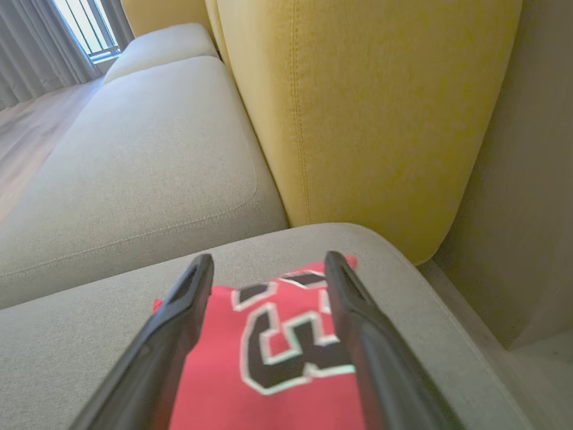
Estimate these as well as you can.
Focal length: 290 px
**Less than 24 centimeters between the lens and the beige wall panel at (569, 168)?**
no

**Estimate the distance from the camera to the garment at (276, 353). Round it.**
It's 20 centimeters away.

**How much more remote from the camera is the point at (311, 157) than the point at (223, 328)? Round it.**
18 centimeters behind.

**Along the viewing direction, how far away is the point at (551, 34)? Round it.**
Looks like 35 centimeters.

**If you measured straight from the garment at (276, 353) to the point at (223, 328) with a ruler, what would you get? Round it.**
About 5 centimeters apart.

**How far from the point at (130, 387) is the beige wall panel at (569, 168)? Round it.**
I get 49 centimeters.

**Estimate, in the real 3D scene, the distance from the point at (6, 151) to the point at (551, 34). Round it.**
My estimate is 268 centimeters.

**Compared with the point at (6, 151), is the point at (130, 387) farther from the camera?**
no

